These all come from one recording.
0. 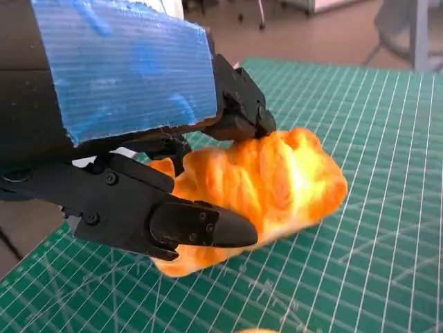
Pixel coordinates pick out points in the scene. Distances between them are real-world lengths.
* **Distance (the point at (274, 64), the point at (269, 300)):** 26.2 centimetres
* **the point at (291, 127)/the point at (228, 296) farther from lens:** the point at (291, 127)
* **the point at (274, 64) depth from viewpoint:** 31.3 centimetres
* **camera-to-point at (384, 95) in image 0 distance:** 23.5 centimetres
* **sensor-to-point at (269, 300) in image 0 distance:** 12.8 centimetres
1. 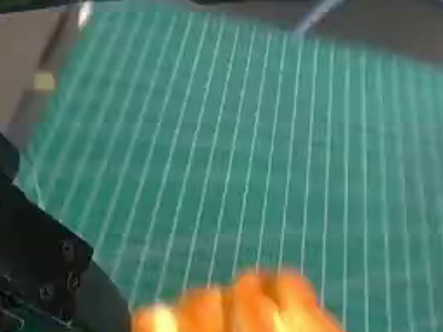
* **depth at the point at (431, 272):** 31.7 centimetres
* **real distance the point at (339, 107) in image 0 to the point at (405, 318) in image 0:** 16.7 centimetres
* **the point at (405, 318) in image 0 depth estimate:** 11.4 centimetres
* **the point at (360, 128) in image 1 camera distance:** 37.0 centimetres
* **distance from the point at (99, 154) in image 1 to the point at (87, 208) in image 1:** 3.2 centimetres
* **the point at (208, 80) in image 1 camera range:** 37.2 centimetres
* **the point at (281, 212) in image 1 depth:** 32.3 centimetres
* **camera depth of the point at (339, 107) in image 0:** 23.2 centimetres
